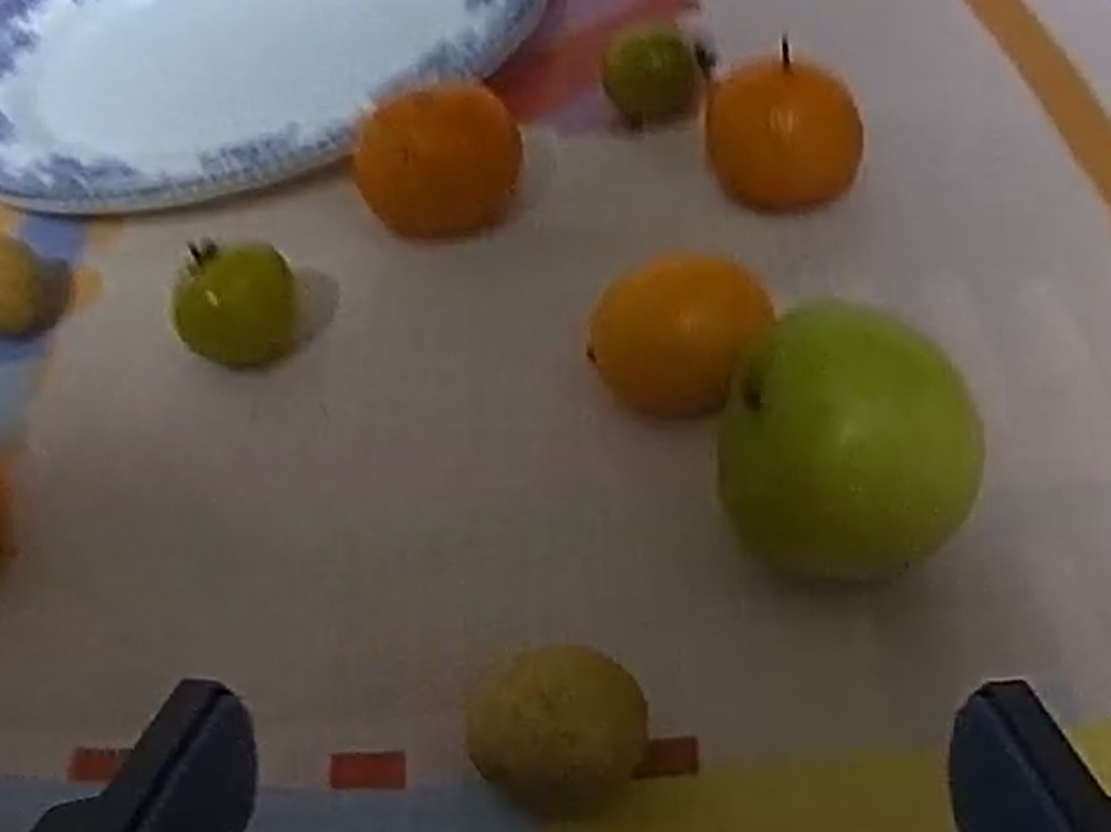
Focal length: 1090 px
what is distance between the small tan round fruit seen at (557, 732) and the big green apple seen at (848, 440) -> The vector from the small tan round fruit seen at (557, 732) to the big green apple seen at (848, 440) has a length of 6.4 cm.
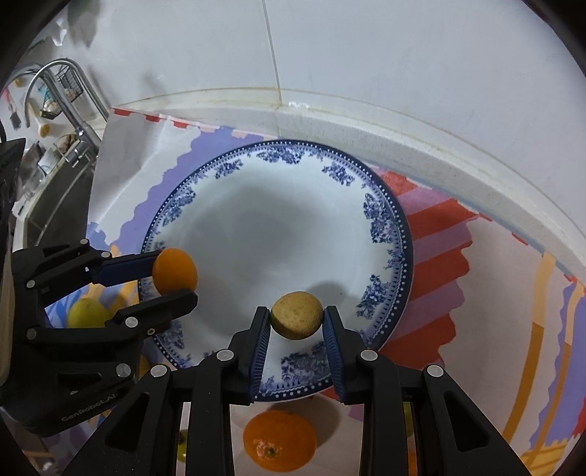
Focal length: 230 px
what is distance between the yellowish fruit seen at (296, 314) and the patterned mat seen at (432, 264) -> The vector from the yellowish fruit seen at (296, 314) to the patterned mat seen at (432, 264) has a length of 11.2 cm.
